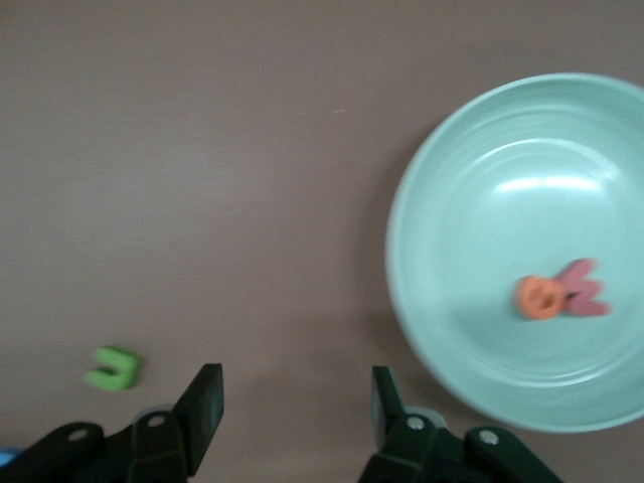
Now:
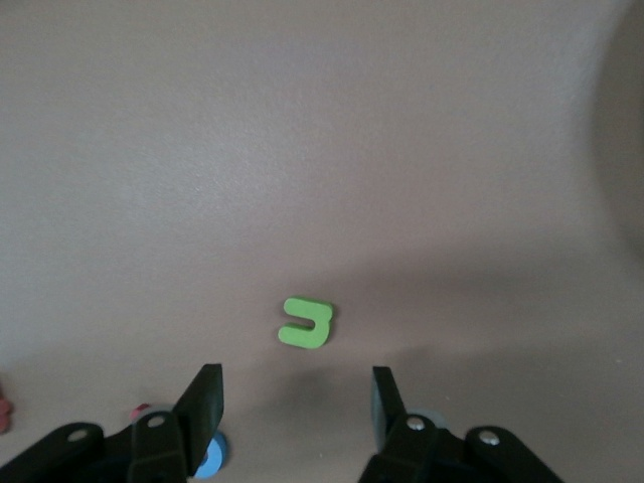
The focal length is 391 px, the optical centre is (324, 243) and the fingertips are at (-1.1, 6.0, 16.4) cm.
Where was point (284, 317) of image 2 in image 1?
[94, 363]
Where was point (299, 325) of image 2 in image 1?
[106, 371]
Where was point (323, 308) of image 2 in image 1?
[128, 358]
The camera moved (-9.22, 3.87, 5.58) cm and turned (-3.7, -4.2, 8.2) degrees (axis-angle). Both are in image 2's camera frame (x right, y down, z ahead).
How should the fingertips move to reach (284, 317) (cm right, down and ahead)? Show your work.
Match in image 1: (94, 363)
Lens distortion: small
With the camera's turn undone = (94, 363) rotated by (3.7, 4.2, -8.2) degrees = (151, 360)
Parallax in x = 151 − 284 = -133 px
Pixels from centre = 151 − 324 = -173 px
Depth = (focal length × move right − pixels from centre × move ahead) / parallax = (391 × (-9.22) − (-173) × 5.58) / (-133) = (-3605.02 − (-965.34)) / (-133) = -2639.68 / (-133) = 19.8 cm
Right of the camera = (x − centre x) × depth / focal length = (284 − 324) × 19.8 / 391 = -2.0 cm
Down from the camera = (y − centre y) × depth / focal length = (317 − 243) × 19.8 / 391 = 3.7 cm
Offset = (right, down, depth) − fingertips = (-2.0, 3.7, 19.8) − (-1.1, 6.0, 16.4) = (-0.9, -2.3, 3.4) cm
Between the fingers? no
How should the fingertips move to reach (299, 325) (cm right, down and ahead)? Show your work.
Match in image 1: (106, 371)
Lens distortion: small
With the camera's turn undone = (106, 371) rotated by (3.7, 4.2, -8.2) degrees = (163, 366)
Parallax in x = 163 − 299 = -136 px
Pixels from centre = 163 − 324 = -161 px
Depth = (focal length × move right − pixels from centre × move ahead) / parallax = (391 × (-9.22) − (-161) × 5.58) / (-136) = (-3605.02 − (-898.38)) / (-136) = -2706.64 / (-136) = 19.9 cm
Right of the camera = (x − centre x) × depth / focal length = (299 − 324) × 19.9 / 391 = -1.3 cm
Down from the camera = (y − centre y) × depth / focal length = (325 − 243) × 19.9 / 391 = 4.2 cm
Offset = (right, down, depth) − fingertips = (-1.3, 4.2, 19.9) − (-1.1, 6.0, 16.4) = (-0.2, -1.8, 3.5) cm
Between the fingers? no
